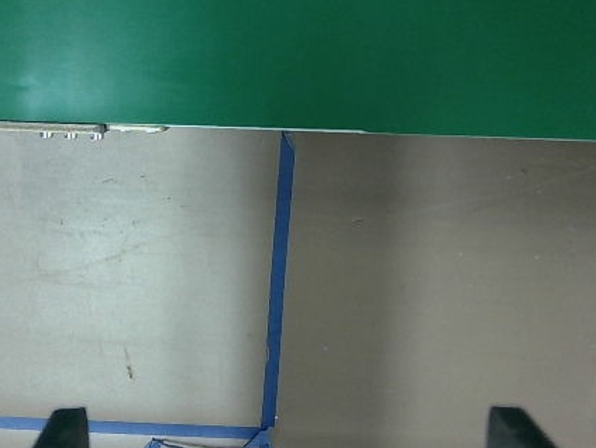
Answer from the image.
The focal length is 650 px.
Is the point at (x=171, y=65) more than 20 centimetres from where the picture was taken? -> Yes.
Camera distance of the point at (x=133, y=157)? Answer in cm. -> 42.9 centimetres.
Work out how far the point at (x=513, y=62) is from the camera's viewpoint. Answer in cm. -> 36.2 centimetres.
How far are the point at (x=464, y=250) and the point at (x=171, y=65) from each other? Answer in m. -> 0.243 metres.
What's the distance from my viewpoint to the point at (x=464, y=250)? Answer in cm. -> 46.7 centimetres.
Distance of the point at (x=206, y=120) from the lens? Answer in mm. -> 353 millimetres.
